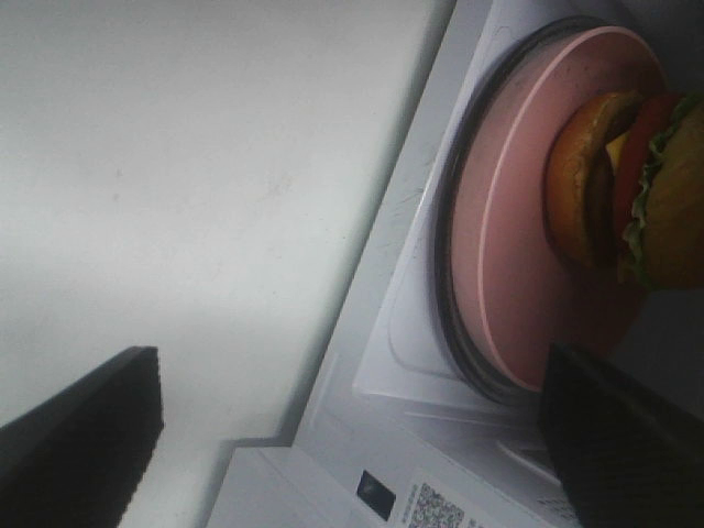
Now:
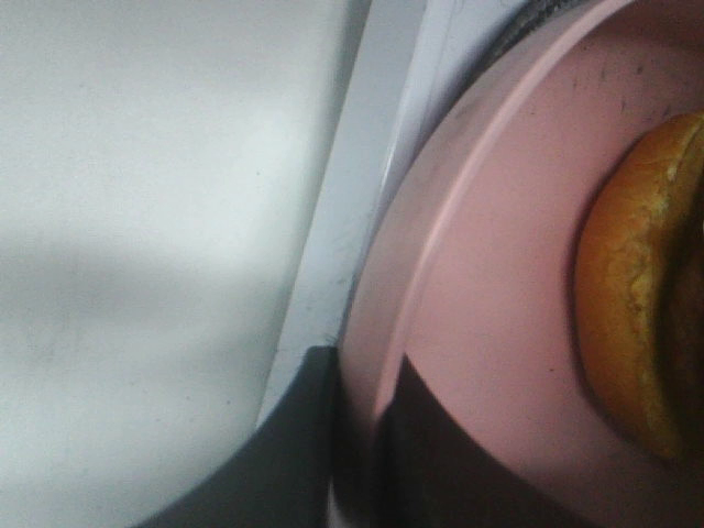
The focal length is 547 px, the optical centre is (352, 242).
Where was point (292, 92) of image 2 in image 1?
[395, 67]
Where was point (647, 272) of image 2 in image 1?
[581, 169]
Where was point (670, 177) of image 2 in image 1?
[594, 125]
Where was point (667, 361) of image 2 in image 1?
[585, 215]
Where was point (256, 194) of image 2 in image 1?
[373, 121]
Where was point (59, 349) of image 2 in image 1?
[279, 189]
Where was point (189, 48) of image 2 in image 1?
[352, 37]
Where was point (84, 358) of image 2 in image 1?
[288, 196]
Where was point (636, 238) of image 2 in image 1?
[577, 153]
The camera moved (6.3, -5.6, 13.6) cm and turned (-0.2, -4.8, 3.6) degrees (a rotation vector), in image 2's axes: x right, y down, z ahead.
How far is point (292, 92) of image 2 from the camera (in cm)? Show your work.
In image 1: (395, 67)
Lens distortion: small
With the camera's turn undone = (395, 67) rotated by (0.2, 4.8, -3.6) degrees = (430, 59)
Parallax in x = 430 − 292 = 138 px
Pixels from centre = 430 − 352 = 78 px
Depth = (focal length × move right − pixels from centre × move ahead) / parallax = (547 × 6.3 − 78 × 13.6) / 138 = (3446.1 − 1060.8) / 138 = 2385.3 / 138 = 17.3 cm
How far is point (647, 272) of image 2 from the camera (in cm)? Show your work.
In image 1: (581, 169)
Lens distortion: small
With the camera's turn undone = (581, 169) rotated by (0.2, 4.8, -3.6) degrees = (632, 148)
Parallax in y = 148 − 272 = -124 px
Pixels from centre = 148 − 242 = -94 px
Depth = (focal length × move down − pixels from centre × move ahead) / parallax = (547 × (-5.6) − (-94) × 13.6) / (-124) = (-3063.2 − (-1278.4)) / (-124) = -1784.8 / (-124) = 14.4 cm
